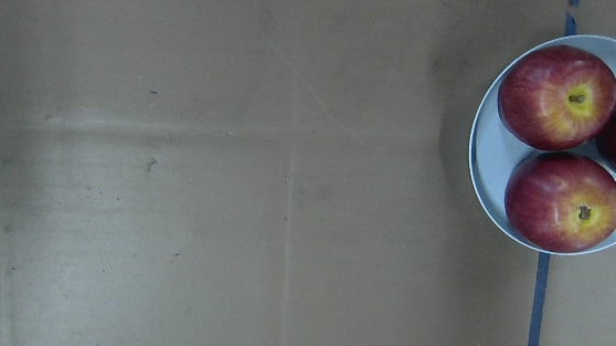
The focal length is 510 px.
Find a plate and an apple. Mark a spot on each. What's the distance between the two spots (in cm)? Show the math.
Plate: at (497, 150), depth ~ 43.4 cm
Apple: at (558, 92), depth ~ 36.6 cm
Offset in the image plane ~ 3.9 cm
Depth offset = 43.4 - 36.6 = 6.8 cm
Distance = sqrt(offset in the image plane**2 + depth offset**2) = sqrt(3.9**2 + 6.8**2) = 7.8 cm
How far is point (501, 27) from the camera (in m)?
0.43
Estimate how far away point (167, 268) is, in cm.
45.0
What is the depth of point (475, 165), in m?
0.43
